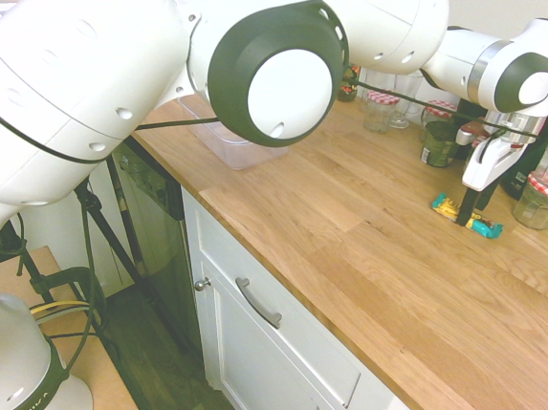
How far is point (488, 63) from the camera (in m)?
0.50
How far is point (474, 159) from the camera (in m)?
0.59
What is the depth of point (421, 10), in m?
0.34
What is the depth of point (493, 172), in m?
0.61
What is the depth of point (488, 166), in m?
0.57
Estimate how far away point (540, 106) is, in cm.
56.3
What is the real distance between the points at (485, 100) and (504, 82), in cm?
3.8
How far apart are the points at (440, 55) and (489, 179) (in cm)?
21.3
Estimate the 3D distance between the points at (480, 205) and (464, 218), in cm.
9.0
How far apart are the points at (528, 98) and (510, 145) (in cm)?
11.2
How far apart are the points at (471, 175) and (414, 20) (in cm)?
32.6
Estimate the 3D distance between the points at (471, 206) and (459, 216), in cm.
3.6
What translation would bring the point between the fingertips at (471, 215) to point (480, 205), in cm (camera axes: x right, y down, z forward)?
2.9, -2.0, 2.2
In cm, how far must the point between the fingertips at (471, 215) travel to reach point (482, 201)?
4.4
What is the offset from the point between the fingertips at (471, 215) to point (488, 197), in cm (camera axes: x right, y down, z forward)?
3.7, -3.5, 0.6
